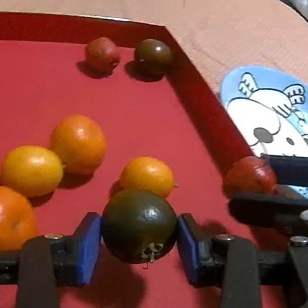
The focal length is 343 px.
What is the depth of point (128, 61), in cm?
35.4
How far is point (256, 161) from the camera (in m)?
0.19
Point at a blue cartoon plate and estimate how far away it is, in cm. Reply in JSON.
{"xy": [286, 114], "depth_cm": 37.0}
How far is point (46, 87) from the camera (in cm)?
29.1
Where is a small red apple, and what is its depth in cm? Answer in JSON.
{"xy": [247, 177], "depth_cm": 18.3}
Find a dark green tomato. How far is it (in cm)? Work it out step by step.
Location: (140, 227)
Edge pixels: (139, 189), (139, 263)
Apparent span = 263 - 189 = 74 px
Physical span ≈ 3.2 cm
Depth = focal length × physical span / apparent span = 343 × 3.2 / 74 = 14.8 cm
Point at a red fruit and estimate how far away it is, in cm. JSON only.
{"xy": [101, 53], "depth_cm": 31.1}
